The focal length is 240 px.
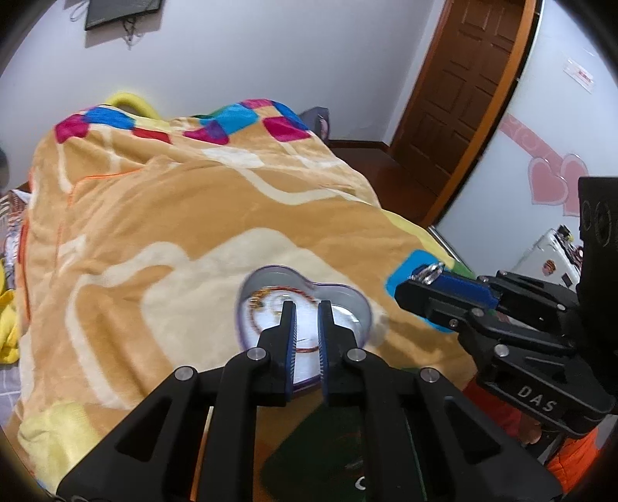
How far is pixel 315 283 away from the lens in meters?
0.186

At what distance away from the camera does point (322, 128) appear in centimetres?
126.9

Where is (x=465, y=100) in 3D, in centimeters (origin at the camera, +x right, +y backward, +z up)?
(112.1, -118.3, 107.0)

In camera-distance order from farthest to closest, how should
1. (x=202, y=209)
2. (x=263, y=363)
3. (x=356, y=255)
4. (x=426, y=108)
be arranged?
1. (x=426, y=108)
2. (x=356, y=255)
3. (x=202, y=209)
4. (x=263, y=363)

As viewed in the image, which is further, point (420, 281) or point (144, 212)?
point (144, 212)

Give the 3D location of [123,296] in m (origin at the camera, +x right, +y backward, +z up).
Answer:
(-0.158, -0.153, -0.040)

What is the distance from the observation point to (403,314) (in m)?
0.207

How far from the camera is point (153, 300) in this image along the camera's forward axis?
0.538ft

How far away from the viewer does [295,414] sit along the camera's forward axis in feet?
0.443

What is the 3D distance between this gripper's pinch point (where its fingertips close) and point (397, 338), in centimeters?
10.5

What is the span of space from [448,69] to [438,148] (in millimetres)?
683

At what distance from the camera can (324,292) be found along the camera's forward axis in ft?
0.609

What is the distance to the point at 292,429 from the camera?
127 millimetres

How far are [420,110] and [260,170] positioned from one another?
1.893 m

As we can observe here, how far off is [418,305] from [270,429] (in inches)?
4.85

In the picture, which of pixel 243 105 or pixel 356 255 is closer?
pixel 356 255

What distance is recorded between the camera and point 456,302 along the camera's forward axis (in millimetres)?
102

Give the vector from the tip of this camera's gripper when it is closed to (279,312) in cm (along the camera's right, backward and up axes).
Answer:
(-2.2, -4.1, -1.2)

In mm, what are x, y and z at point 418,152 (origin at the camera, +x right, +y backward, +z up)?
(909, -1714, 803)

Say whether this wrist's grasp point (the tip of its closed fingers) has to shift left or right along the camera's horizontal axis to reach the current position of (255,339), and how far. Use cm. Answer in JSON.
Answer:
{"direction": "left", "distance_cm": 3.6}

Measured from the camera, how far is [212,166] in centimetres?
26.6

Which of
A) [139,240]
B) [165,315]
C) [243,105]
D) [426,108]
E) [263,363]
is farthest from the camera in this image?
[426,108]

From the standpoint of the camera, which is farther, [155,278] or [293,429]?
[155,278]

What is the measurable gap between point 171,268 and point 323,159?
0.467 meters

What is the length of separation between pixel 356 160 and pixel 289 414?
186.2cm

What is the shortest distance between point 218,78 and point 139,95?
439 millimetres

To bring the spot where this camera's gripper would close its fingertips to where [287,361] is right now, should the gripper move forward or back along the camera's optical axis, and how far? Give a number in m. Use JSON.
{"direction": "back", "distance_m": 0.051}
